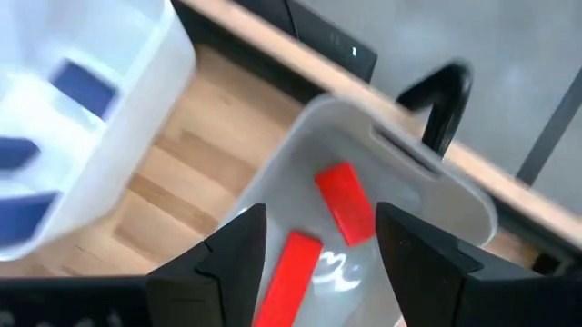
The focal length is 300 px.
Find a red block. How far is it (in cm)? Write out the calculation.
Location: (302, 250)
Edges: (272, 277), (305, 290)
Span in the image = √((305 − 272)² + (290 − 277)²) = 35 px
True span ≈ 2.9 cm
Depth = focal length × true span ÷ span in the image = 300 × 2.9 ÷ 35 = 24.9 cm
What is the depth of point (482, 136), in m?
1.162
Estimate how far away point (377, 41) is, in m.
1.142
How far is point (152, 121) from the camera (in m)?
0.230
